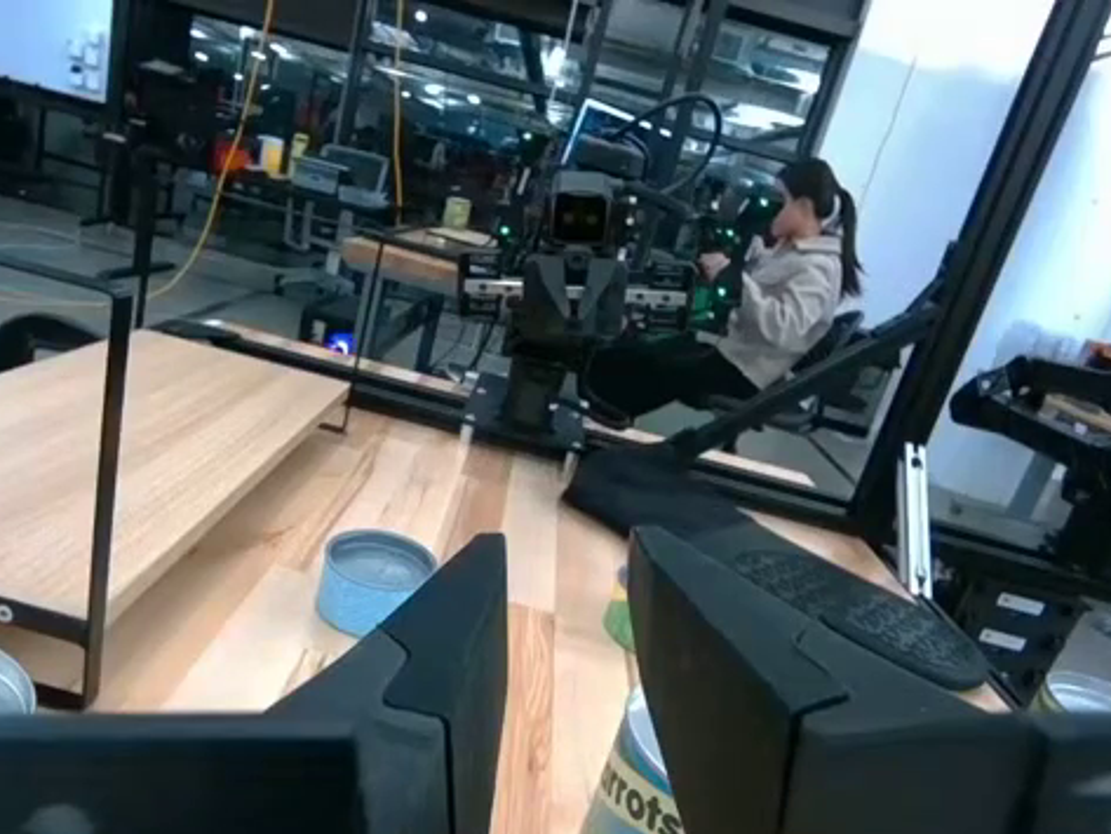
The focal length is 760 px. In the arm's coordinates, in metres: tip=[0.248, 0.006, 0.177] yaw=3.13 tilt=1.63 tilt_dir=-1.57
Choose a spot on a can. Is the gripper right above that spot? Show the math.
Can: pixel (616, 809)
Going straight down, the gripper lands: below the picture
Error right in the picture ≈ 0.057 m
Error up in the picture ≈ 0.089 m
Picture right, in the arm's axes = (cos(yaw), sin(yaw)) = (cos(3.13), sin(3.13)) = (-1.000, 0.012)
Picture up, in the arm's axes = (-sin(yaw), cos(yaw)) = (-0.012, -1.000)
Move = error right × picture right + error up × picture up = 0.057 × (-1.000, 0.012) + 0.089 × (-0.012, -1.000) = (-0.058, -0.088) m
New position = tip + move = (0.248, 0.006) + (-0.058, -0.088) = (0.190, -0.082) m
Distance to move = √((-0.058)² + (-0.088)²) = 0.105 m
Lined up (within 0.02 m)? 0.105 ≥ 0.02, so no
